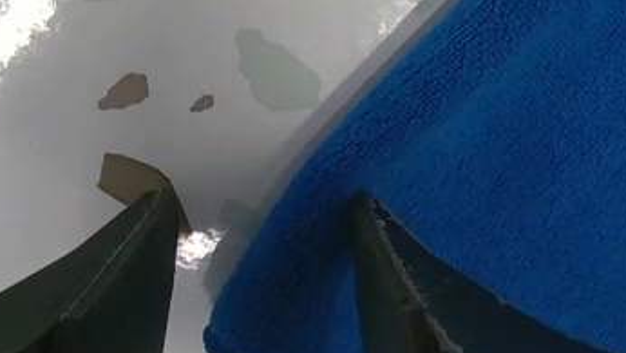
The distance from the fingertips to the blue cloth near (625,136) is 8.2 centimetres.
